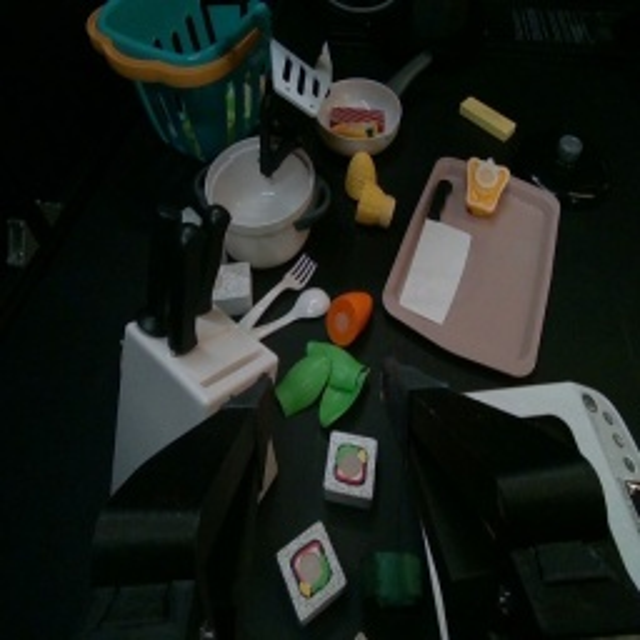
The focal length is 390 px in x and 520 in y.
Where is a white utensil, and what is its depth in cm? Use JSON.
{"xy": [431, 263], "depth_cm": 45.2}
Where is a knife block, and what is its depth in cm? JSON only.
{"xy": [166, 401], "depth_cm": 23.8}
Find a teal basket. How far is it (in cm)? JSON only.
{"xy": [186, 63], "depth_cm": 41.0}
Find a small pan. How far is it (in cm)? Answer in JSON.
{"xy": [363, 113], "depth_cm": 57.4}
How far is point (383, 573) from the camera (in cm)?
28.3
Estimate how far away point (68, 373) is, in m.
0.404
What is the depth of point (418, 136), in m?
0.561
